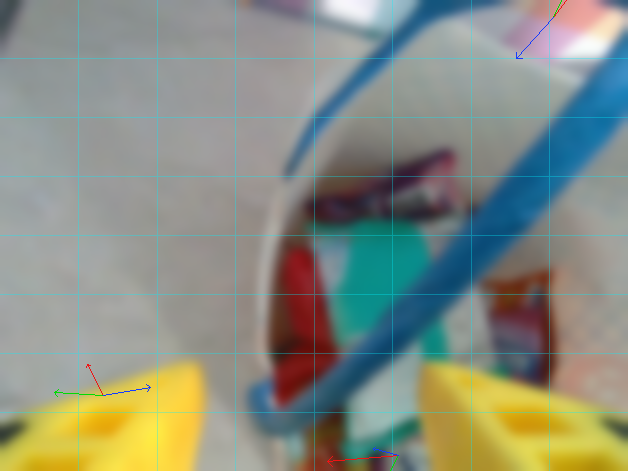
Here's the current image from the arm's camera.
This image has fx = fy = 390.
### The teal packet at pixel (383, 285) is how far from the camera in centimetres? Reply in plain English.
24.7 cm from the camera.

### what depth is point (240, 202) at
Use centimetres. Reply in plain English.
It's about 40.5 cm away.

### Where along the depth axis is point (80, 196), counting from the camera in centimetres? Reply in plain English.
It's 36.9 cm away.

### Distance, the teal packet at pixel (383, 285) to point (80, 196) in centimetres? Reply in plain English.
30.2 cm

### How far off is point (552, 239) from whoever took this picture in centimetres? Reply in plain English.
The depth is 30.3 cm.

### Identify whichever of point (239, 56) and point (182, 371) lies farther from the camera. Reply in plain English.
I'd go with point (239, 56).

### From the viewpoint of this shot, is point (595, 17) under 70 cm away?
Yes.

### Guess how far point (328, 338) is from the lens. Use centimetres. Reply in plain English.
Looks like 25.7 cm.

